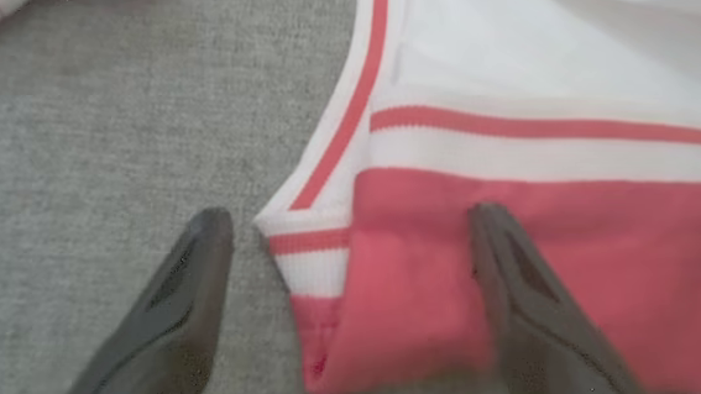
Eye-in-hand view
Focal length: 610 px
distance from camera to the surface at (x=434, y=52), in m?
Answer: It's about 0.134 meters away.
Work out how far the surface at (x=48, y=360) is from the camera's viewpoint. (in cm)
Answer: Depth: 10.2 centimeters.
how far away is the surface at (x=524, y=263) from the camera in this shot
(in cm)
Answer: 9.2 centimeters or so.
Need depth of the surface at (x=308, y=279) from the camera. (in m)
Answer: Somewhere near 0.109 meters.
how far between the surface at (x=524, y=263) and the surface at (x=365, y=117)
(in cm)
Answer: Looks like 5.0 centimeters.
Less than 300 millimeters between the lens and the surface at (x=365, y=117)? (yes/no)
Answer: Yes
